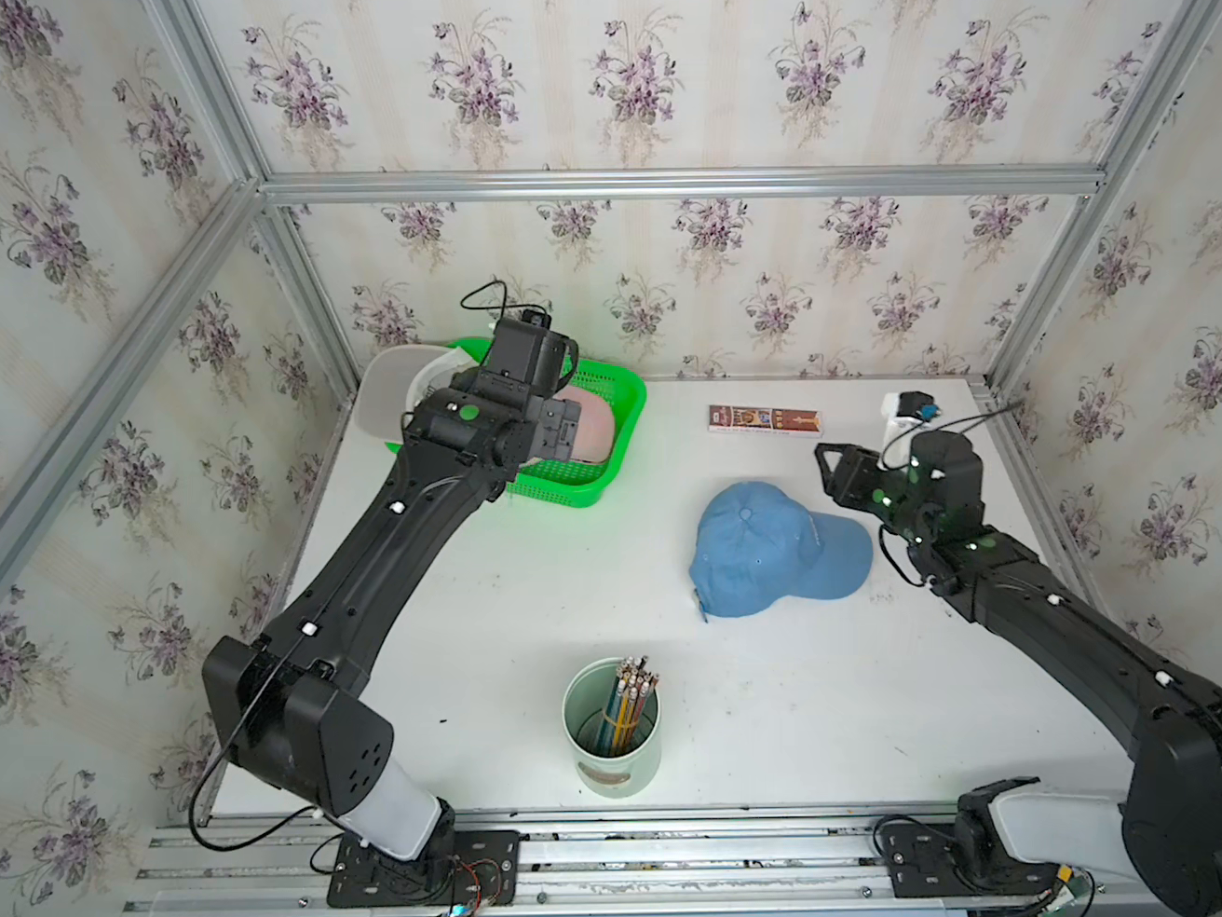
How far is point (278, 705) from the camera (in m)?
0.40
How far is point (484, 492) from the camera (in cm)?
54.0
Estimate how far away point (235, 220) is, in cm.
87.0
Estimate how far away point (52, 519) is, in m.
0.61
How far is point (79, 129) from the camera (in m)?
0.68
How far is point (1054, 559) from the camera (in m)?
1.02
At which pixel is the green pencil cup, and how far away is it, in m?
(620, 776), 0.725 m
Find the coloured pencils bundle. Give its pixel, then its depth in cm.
(636, 680), 69.9 cm
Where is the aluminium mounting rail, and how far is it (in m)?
(690, 863), 0.758 m
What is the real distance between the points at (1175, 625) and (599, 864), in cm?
79.8
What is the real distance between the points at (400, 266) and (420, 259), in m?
0.03
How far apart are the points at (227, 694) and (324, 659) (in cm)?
6.0
